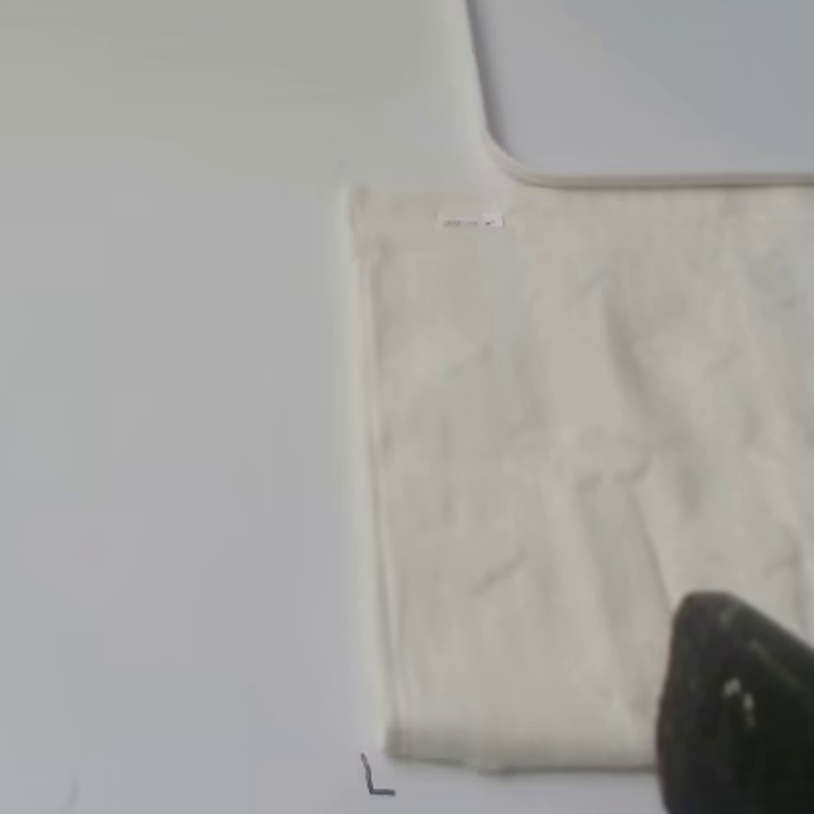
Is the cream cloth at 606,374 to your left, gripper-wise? no
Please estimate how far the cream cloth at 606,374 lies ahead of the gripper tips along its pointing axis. 312 millimetres
